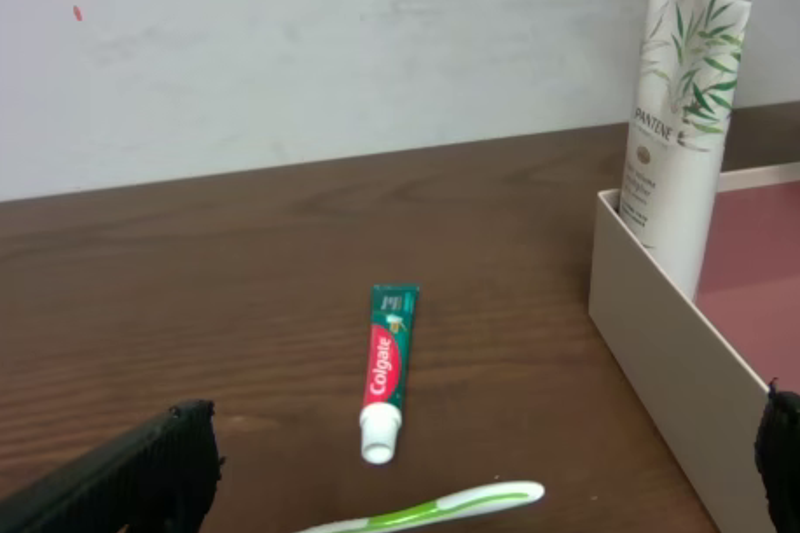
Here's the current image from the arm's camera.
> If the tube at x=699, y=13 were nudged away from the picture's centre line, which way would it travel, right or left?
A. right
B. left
A
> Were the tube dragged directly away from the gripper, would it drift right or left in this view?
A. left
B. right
B
